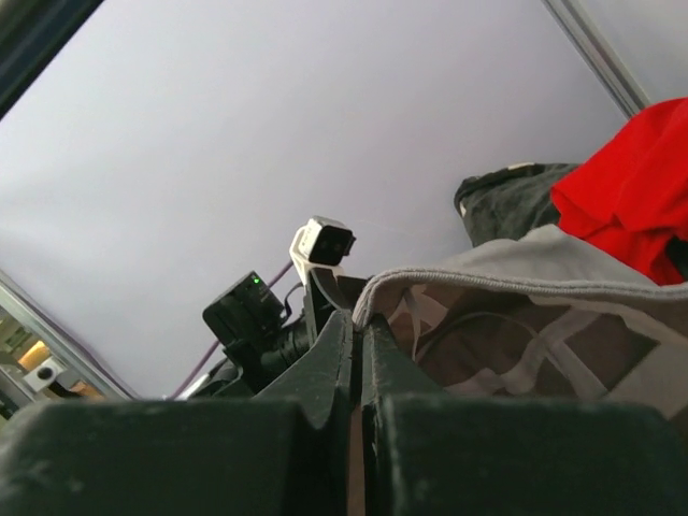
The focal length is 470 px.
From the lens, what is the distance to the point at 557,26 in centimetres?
71.3

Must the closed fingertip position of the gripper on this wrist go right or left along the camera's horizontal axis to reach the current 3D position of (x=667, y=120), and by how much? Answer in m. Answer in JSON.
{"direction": "right", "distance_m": 0.324}

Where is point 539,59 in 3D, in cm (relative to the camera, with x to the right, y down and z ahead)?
(31.1, -31.6, 72.6)

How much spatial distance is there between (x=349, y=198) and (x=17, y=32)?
2.278 meters

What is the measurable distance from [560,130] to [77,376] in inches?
37.99

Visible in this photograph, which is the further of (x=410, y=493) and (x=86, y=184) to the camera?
(x=86, y=184)

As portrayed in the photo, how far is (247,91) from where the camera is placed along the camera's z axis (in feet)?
2.506

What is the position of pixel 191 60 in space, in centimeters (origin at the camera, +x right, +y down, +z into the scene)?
(-24.3, -31.7, 75.8)

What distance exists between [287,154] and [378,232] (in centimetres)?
20.2

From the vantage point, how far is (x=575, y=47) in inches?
28.25

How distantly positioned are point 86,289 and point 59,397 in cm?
21.3

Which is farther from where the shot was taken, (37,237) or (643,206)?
(37,237)

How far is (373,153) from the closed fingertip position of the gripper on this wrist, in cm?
65.6

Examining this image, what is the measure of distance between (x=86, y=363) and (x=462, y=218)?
2.413 feet

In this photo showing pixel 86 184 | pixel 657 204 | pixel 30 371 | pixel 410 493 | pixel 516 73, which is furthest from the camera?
pixel 30 371

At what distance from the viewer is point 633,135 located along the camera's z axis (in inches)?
18.41

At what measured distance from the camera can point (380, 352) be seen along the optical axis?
0.337 ft

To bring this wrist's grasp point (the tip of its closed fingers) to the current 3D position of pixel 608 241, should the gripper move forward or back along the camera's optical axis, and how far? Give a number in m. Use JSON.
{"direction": "forward", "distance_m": 0.306}

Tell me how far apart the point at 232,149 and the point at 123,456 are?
0.797 meters

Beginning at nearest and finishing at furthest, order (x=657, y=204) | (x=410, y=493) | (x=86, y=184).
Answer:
(x=410, y=493) < (x=657, y=204) < (x=86, y=184)

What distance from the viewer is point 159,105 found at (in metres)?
0.777

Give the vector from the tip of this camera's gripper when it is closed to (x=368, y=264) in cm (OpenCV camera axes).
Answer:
(3.9, -0.7, 66.9)

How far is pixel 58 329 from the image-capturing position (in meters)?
0.879

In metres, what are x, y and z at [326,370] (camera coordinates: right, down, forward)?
(-0.003, 0.022, 0.093)

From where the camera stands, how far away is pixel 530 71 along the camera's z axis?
2.395ft

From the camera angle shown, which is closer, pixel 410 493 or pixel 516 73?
pixel 410 493

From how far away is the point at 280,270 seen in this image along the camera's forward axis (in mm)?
828
